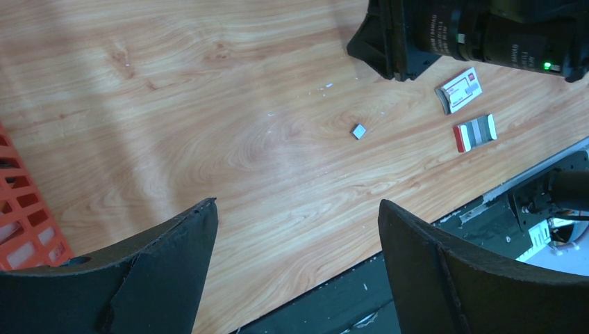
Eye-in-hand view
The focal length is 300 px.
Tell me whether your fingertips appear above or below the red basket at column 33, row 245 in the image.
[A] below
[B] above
B
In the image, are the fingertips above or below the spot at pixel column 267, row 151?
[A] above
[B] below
B
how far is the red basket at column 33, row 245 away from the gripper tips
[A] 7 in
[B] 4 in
A
